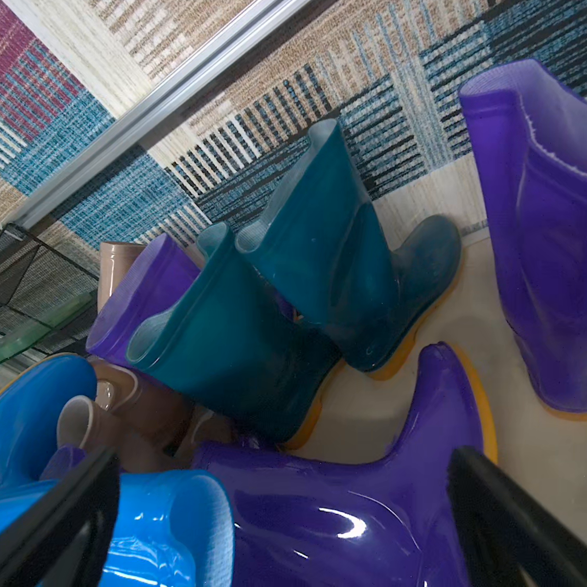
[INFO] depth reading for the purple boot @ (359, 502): 296 mm.
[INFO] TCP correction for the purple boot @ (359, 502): Right: 61 mm, then down: 207 mm.
